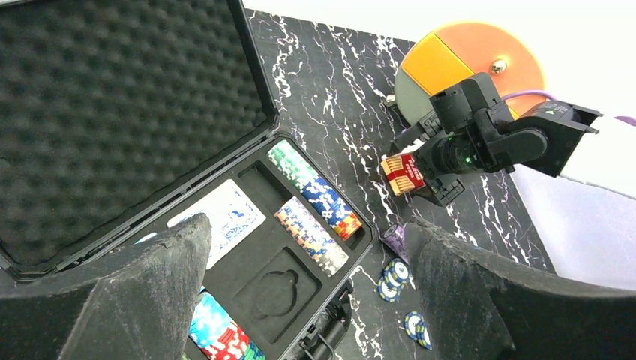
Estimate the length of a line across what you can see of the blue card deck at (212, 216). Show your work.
Physical size ≈ 6.6 cm
Opposite edges: (198, 200), (236, 244)
Size in the image = √((236 - 198)² + (244 - 200)²) = 58 px
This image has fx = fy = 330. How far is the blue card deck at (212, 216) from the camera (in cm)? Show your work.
Depth = focal length · physical size / size in the image = 330 · 6.6 / 58 = 37.6 cm
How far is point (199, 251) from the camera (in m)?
0.133
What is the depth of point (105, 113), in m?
0.319
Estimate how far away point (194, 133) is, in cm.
39.0
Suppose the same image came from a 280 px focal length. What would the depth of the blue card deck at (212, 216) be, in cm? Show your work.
Depth = focal length · physical size / size in the image = 280 · 6.6 / 58 = 31.9 cm
